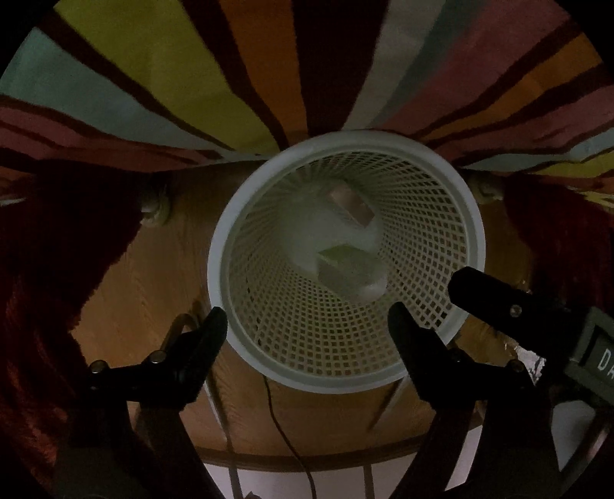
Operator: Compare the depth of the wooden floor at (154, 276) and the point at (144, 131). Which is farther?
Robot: The wooden floor at (154, 276) is the more distant one.
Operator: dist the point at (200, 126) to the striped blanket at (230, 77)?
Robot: It's about 4.9 cm.
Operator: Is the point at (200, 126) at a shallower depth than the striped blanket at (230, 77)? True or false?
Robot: False
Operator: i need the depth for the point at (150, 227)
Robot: I'd say 37.0 cm.
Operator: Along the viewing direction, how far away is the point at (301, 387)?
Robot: 21.2 cm.
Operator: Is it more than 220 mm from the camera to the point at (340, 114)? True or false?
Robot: False
